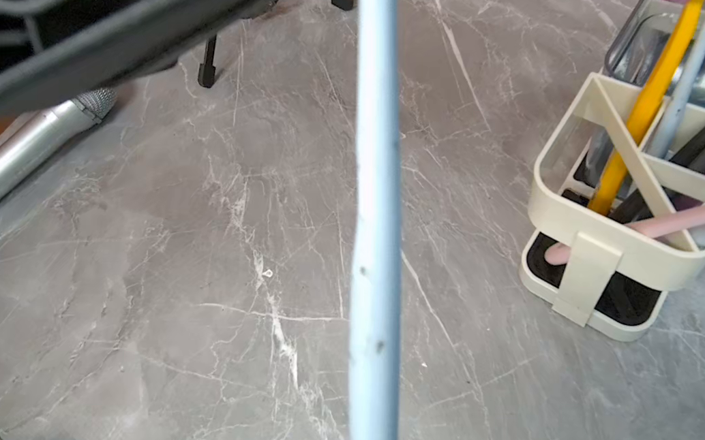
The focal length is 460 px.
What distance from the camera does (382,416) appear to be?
0.289 feet

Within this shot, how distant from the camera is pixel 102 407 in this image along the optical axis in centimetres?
34.3

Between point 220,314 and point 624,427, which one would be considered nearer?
point 624,427

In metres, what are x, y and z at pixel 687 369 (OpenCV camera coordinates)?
(0.192, 0.080, 0.255)

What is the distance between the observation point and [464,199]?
341 millimetres

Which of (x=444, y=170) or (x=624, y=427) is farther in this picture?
(x=444, y=170)

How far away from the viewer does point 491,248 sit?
12.51 inches

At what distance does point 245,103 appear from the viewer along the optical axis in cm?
45.3

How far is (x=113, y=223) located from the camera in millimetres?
424

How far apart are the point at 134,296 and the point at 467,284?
265 millimetres

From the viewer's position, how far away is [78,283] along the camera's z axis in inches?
15.85

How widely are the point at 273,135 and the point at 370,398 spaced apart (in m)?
0.359

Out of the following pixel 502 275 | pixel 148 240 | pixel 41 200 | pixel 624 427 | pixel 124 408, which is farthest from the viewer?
pixel 41 200

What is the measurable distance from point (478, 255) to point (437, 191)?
0.059 meters

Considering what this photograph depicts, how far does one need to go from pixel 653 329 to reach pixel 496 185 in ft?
0.436

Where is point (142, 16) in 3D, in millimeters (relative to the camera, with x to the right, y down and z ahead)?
(-29, -26, 65)

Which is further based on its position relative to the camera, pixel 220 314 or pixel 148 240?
pixel 148 240

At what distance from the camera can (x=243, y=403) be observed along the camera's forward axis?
316mm

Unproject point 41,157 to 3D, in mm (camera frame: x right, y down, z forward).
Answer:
(-314, -59, 478)

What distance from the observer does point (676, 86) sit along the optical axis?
0.192 metres

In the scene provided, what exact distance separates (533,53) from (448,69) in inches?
2.89

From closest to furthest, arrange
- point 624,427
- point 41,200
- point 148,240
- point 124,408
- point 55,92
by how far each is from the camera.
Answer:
point 55,92
point 624,427
point 124,408
point 148,240
point 41,200

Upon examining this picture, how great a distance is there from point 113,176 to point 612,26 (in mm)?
472
